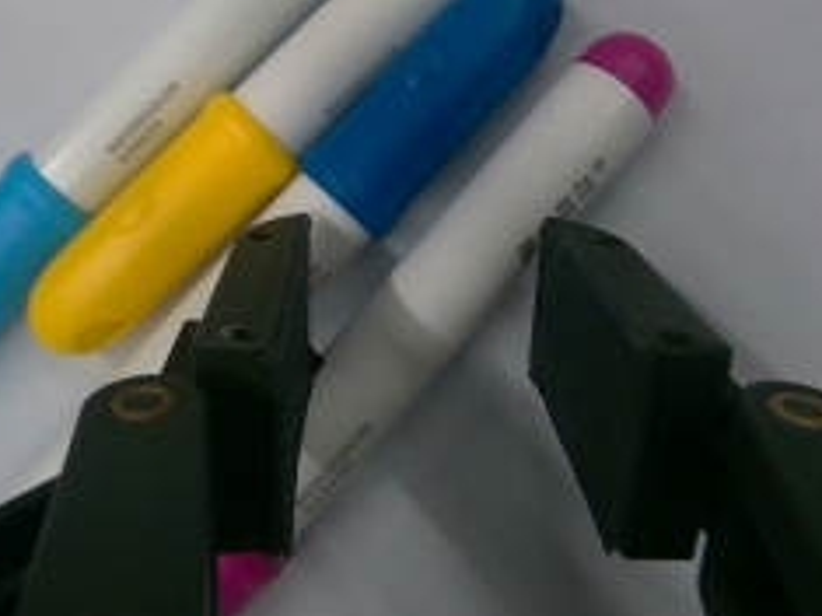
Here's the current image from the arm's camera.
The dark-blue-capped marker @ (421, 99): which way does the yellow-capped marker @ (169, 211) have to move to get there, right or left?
Right
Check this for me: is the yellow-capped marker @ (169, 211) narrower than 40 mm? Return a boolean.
True
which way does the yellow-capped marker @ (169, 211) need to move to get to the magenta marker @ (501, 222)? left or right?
Right
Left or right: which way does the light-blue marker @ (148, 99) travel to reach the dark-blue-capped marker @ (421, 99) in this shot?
Right
